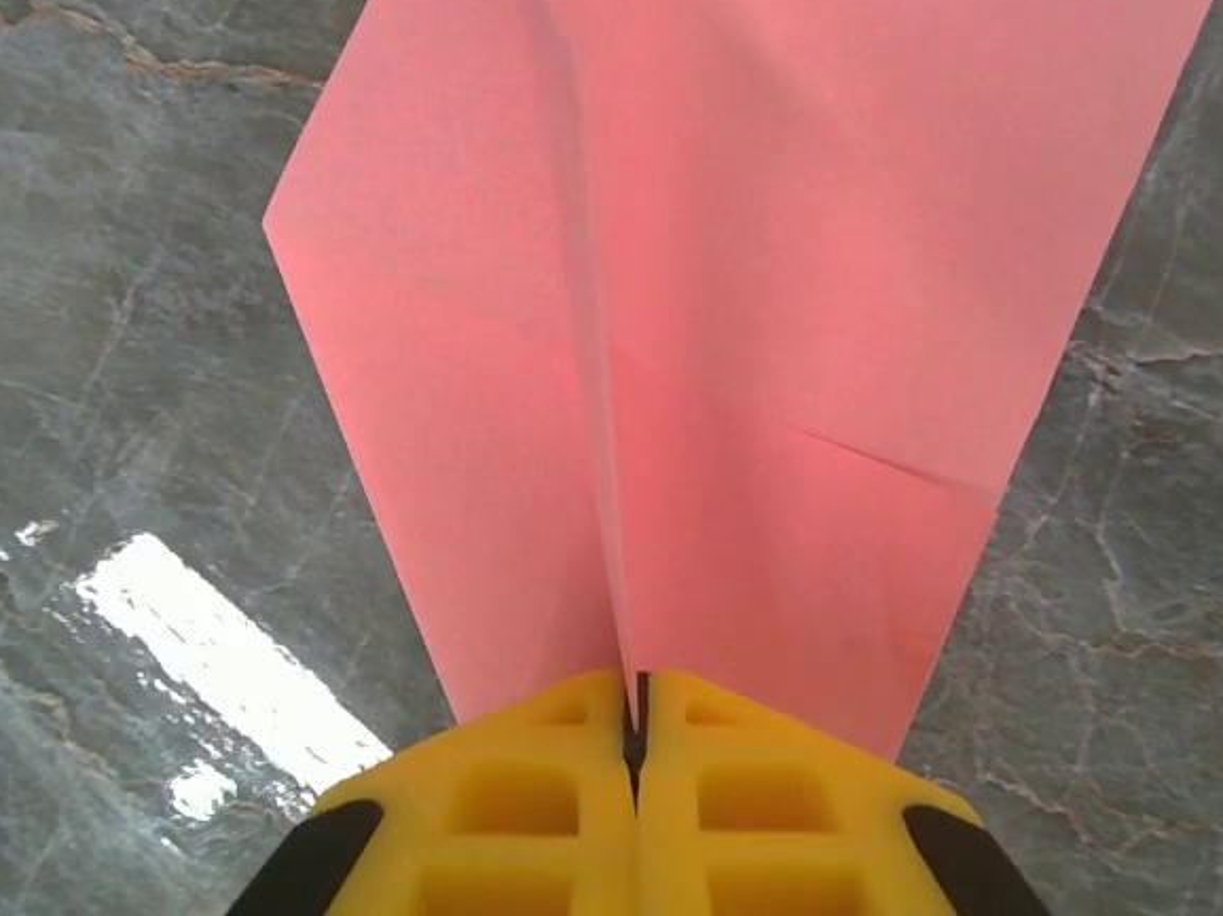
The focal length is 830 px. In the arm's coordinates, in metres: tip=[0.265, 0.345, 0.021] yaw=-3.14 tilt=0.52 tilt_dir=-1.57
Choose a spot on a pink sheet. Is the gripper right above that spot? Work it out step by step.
Pink sheet: pixel (692, 218)
Going straight down, the gripper lands at: (646, 698)
Error right in the picture ≈ 0.006 m
Error up in the picture ≈ 0.058 m
Picture right, in the arm's axes = (cos(yaw), sin(yaw)) = (cos(-3.14), sin(-3.14)) = (-1.000, -0.002)
Picture up, in the arm's axes = (-sin(yaw), cos(yaw)) = (0.002, -1.000)
Move = error right · picture right + error up · picture up = 0.006 · (-1.000, -0.002) + 0.058 · (0.002, -1.000) = (-0.006, -0.058) m
Target = tip + move = (0.265, 0.345) + (-0.006, -0.058) = (0.259, 0.287) m
Length of the move = √((-0.006)² + (-0.058)²) = 0.058 m
Lined up (within 0.02 m)? 0.058 ≥ 0.02, so no
